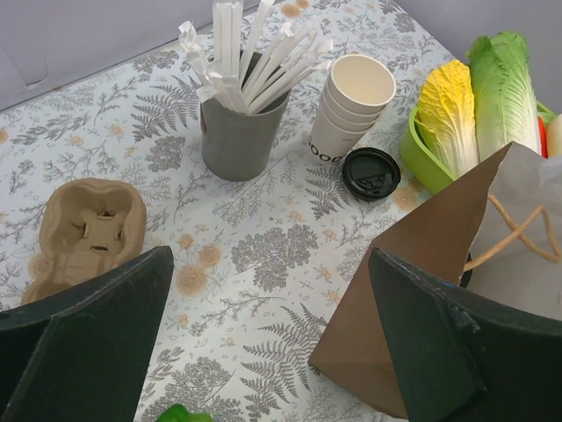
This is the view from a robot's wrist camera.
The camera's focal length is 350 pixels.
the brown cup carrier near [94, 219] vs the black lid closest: The brown cup carrier.
